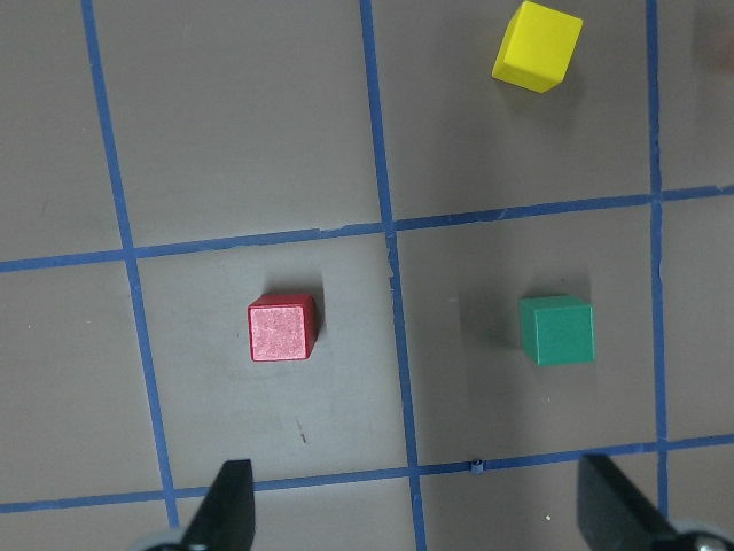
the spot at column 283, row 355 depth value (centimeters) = 44.7
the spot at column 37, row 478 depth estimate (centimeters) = 51.9
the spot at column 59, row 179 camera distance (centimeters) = 47.8
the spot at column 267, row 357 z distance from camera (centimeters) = 44.7
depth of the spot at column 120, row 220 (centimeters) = 48.3
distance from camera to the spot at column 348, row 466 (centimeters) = 51.6
